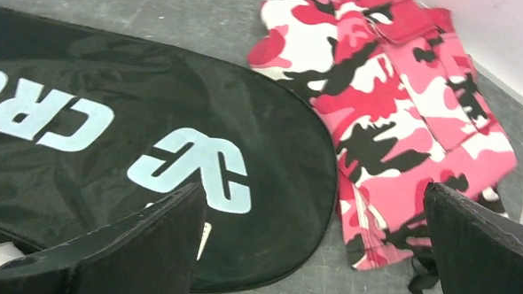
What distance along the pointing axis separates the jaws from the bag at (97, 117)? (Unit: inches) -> 6.0in
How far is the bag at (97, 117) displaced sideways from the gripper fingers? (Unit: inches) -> Left: 7.6in
